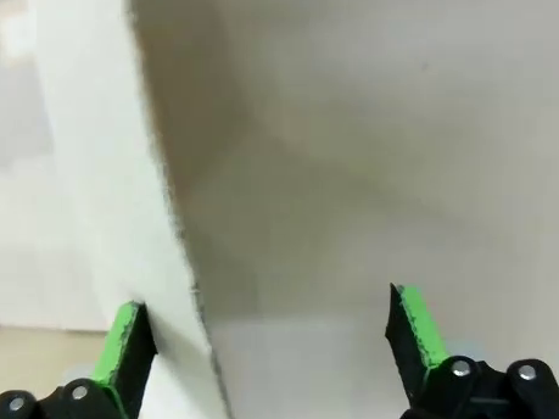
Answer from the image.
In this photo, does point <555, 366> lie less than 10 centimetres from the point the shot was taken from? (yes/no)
No
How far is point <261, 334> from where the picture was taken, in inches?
Around 12.7 inches
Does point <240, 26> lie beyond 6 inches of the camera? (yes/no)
Yes
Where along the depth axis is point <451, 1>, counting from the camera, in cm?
Around 23.4 centimetres
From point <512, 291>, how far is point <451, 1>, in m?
Around 0.196 metres
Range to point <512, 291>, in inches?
Around 11.0 inches
